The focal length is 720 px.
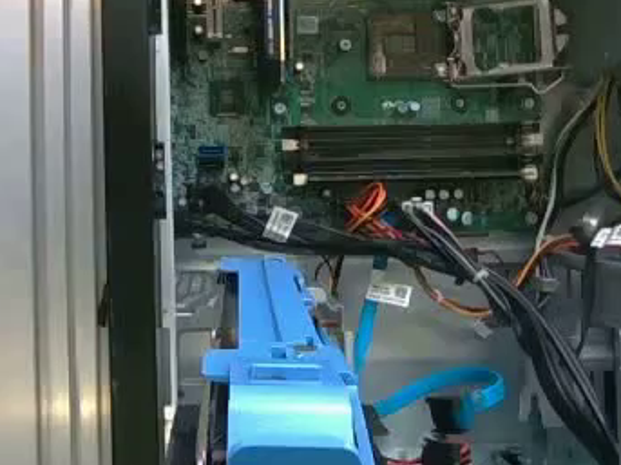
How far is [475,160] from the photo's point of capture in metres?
0.455

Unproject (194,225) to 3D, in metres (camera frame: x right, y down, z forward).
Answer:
(-0.065, -0.004, 0.401)

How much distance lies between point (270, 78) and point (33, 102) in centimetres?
16.3

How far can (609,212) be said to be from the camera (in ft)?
1.592

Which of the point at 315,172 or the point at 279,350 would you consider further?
the point at 315,172

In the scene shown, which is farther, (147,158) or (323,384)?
(147,158)

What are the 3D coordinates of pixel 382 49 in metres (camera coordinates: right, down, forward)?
(0.045, -0.114, 0.449)

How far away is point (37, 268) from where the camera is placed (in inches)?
17.80

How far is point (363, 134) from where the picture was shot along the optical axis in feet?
1.463

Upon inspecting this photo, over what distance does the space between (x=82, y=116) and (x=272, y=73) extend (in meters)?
0.138

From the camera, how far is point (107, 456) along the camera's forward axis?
46.7 centimetres

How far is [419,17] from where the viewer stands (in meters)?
0.450

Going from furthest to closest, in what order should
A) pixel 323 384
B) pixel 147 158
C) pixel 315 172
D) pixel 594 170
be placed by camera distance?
pixel 594 170 > pixel 315 172 > pixel 147 158 > pixel 323 384

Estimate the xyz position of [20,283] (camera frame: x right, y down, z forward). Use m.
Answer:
(-0.186, 0.033, 0.449)

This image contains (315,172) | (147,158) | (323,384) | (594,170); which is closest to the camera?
(323,384)

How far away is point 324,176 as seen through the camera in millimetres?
435

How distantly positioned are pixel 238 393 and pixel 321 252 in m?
0.270

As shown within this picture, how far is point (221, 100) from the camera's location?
0.437 metres

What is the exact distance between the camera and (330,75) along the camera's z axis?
44.7 cm

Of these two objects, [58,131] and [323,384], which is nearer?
[323,384]

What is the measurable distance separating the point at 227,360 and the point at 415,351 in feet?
1.184

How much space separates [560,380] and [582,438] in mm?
28

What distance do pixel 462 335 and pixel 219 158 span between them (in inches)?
7.71
